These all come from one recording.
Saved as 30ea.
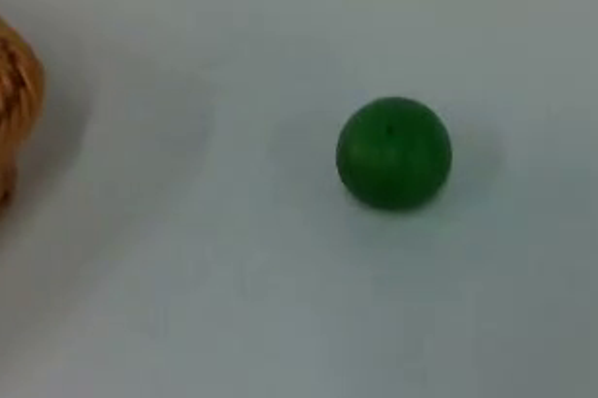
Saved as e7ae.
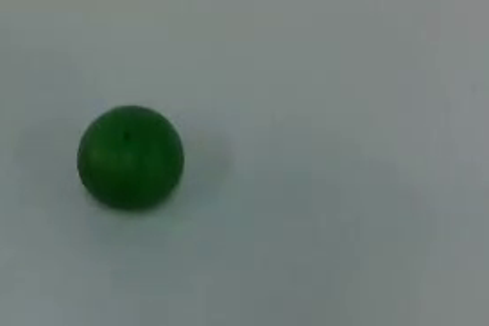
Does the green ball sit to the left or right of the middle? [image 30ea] Right
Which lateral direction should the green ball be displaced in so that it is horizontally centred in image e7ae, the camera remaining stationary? Right
